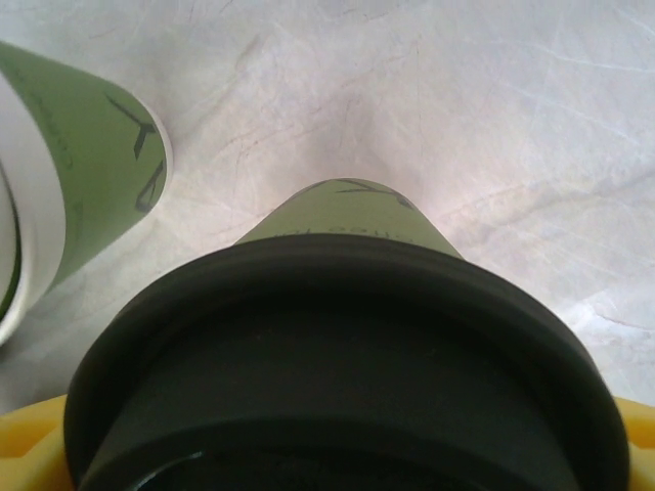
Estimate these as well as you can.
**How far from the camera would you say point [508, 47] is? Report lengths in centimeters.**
16.6 centimeters

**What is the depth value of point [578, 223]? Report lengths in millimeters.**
187 millimeters

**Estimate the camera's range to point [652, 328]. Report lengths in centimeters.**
20.1 centimeters

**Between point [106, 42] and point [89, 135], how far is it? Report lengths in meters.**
0.090 meters

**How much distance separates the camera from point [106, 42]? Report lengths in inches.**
6.8 inches

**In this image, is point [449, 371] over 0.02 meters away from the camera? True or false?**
true

